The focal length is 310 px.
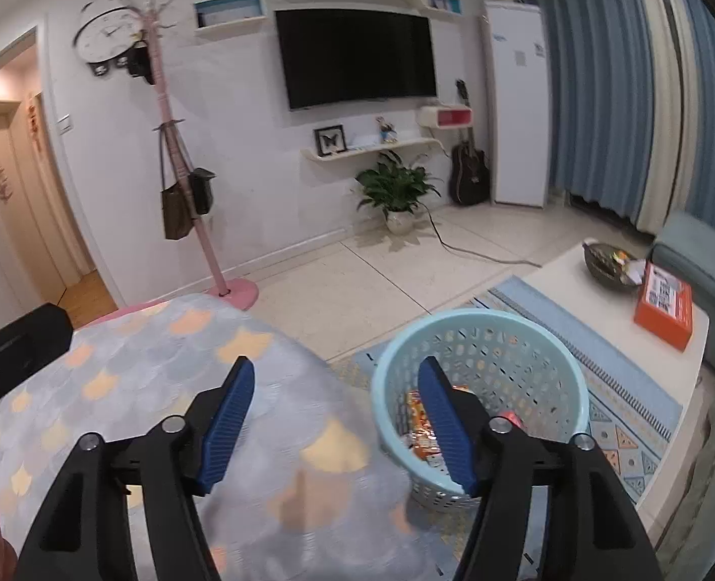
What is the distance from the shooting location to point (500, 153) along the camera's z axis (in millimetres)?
2037

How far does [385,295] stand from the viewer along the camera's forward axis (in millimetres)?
1523

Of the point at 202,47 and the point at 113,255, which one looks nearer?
the point at 202,47

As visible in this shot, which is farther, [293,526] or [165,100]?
[165,100]

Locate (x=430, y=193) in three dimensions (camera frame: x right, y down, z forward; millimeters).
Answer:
(554, -728, 2222)

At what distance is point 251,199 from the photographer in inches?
64.37

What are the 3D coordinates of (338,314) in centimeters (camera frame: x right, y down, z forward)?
(-9.0, 11.1, 144.7)

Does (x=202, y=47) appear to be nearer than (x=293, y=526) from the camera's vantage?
No

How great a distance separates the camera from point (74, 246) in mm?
2080

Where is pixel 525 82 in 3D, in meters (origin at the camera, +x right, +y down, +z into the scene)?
(1.241, -1.486, 1.622)

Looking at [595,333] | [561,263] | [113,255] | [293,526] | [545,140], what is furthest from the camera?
[545,140]

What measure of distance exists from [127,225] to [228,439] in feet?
5.832

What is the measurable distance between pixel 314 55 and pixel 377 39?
1.399 ft

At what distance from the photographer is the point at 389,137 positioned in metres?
1.830

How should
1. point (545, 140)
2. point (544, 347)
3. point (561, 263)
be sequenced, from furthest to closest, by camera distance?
point (545, 140) → point (561, 263) → point (544, 347)

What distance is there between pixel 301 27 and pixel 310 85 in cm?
36.2

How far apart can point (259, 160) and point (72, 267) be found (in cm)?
241.8

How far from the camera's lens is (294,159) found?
1639mm

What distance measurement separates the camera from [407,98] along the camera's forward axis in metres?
1.771

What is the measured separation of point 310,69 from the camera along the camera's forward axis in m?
1.351

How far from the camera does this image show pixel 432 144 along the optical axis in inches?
79.96

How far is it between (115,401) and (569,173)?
292.2 cm

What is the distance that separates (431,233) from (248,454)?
1.956 metres
